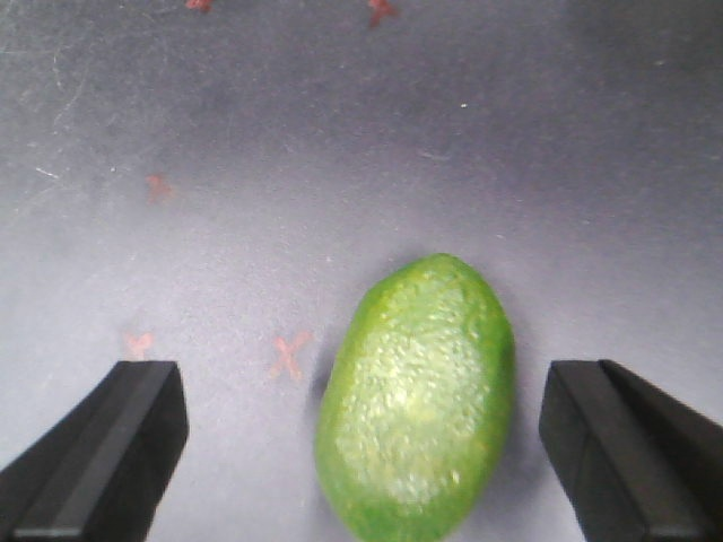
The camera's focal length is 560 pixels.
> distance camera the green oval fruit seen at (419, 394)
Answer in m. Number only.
0.159
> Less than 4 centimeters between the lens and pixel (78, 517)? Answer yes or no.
no
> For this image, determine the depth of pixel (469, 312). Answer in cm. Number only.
16.4
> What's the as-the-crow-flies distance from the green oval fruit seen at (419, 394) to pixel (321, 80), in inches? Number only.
5.4
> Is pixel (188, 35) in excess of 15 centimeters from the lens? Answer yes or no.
yes
